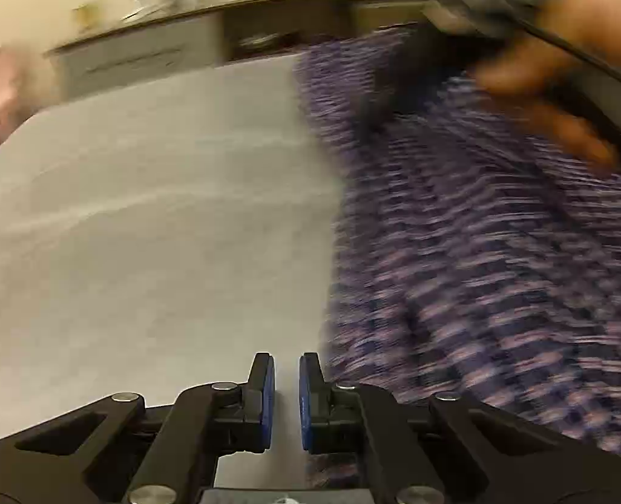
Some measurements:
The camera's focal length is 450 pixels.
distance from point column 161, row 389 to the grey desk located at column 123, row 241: 12.4 cm
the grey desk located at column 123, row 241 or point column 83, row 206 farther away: Point column 83, row 206
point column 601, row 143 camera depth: 16.7 cm
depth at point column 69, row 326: 21.7 cm
